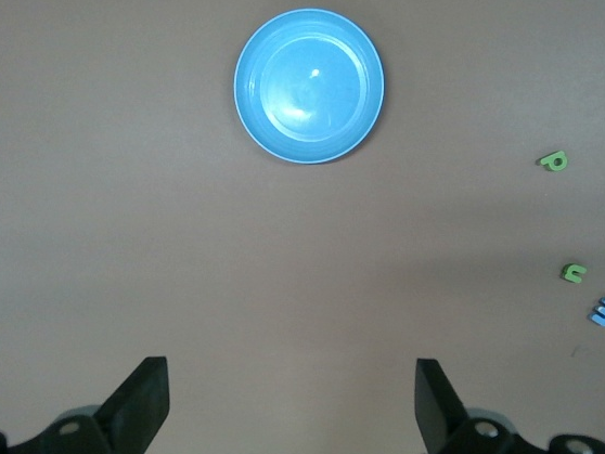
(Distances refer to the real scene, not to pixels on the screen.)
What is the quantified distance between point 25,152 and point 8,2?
0.680 ft

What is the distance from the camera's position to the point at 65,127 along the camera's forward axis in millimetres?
619

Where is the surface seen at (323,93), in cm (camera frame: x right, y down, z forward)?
(2.9, -18.1, 56.7)

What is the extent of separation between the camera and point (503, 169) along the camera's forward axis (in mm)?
561

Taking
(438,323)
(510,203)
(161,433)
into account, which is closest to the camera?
(510,203)

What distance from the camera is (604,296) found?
22.52 inches

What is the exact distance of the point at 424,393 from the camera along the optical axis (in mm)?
138

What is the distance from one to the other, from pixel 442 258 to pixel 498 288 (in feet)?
0.297

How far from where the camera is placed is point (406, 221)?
58.6cm

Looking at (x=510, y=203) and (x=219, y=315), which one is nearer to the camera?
(x=510, y=203)

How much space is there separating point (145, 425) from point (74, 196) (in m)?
0.585

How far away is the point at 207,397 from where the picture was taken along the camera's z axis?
66.0cm

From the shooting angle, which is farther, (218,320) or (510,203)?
(218,320)

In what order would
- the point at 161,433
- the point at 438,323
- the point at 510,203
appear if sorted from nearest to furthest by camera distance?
the point at 510,203
the point at 438,323
the point at 161,433

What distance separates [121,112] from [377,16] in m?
0.380

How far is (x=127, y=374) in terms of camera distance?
0.669m

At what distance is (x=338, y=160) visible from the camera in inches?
22.95

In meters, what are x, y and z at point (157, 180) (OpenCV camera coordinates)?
(-0.210, -0.068, 0.616)

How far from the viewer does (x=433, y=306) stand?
1.967ft

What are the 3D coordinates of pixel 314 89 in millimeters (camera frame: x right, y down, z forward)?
(17, -187, 568)

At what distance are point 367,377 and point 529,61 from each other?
0.496 metres

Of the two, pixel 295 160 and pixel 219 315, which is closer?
pixel 295 160

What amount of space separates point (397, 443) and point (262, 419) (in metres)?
0.210
